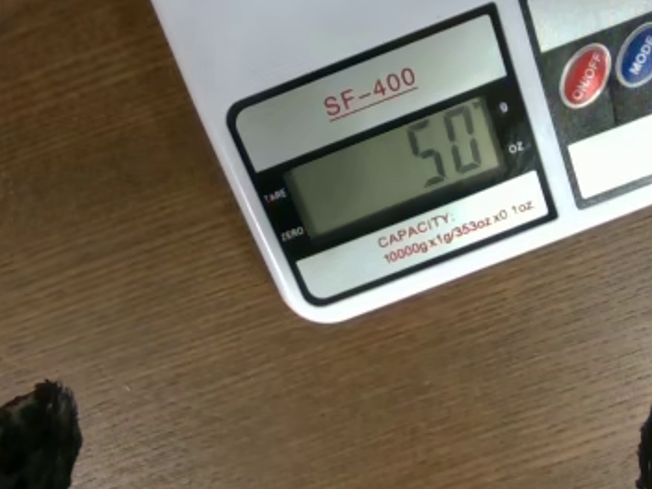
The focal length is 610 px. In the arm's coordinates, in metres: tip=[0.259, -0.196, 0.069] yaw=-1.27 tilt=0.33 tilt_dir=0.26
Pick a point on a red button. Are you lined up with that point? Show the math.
Red button: at (589, 66)
Spot straight below the gripper: (363, 313)
Offset right in the image: about 0.055 m
Offset up in the image: about 0.065 m
Image right, in the arm's axes = (cos(yaw), sin(yaw)) = (cos(-1.27), sin(-1.27)) = (0.296, -0.955)
Image up, in the arm's axes = (-sin(yaw), cos(yaw)) = (0.955, 0.296)
Move = offset right * image right + offset up * image up = 0.055 * (0.296, -0.955) + 0.065 * (0.955, 0.296) = (0.078, -0.033) m
Target = tip + move = (0.259, -0.196) + (0.078, -0.033) = (0.337, -0.229) m
Length of the move = sqrt(0.078^2 + (-0.033)^2) = 0.085 m
Lined up (within 0.02 m)? 0.085 >= 0.02, so no
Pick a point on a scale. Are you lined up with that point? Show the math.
Scale: at (491, 56)
Spot straight below the gripper: (363, 313)
Offset right in the image: about 0.030 m
Offset up in the image: about 0.066 m
Image right, in the arm's axes = (cos(yaw), sin(yaw)) = (cos(-1.27), sin(-1.27)) = (0.296, -0.955)
Image up, in the arm's axes = (-sin(yaw), cos(yaw)) = (0.955, 0.296)
Move = offset right * image right + offset up * image up = 0.030 * (0.296, -0.955) + 0.066 * (0.955, 0.296) = (0.072, -0.009) m
Target = tip + move = (0.259, -0.196) + (0.072, -0.009) = (0.331, -0.205) m
Length of the move = sqrt(0.072^2 + (-0.009)^2) = 0.073 m
Lined up (within 0.02 m)? 0.073 >= 0.02, so no
